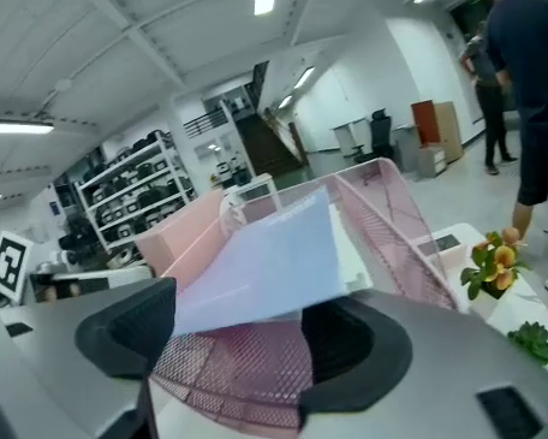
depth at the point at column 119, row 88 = 1.61 m
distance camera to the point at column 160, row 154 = 2.44 m
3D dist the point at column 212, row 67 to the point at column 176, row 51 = 0.80 m
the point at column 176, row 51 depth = 1.55 m
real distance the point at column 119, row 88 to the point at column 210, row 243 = 3.14 m
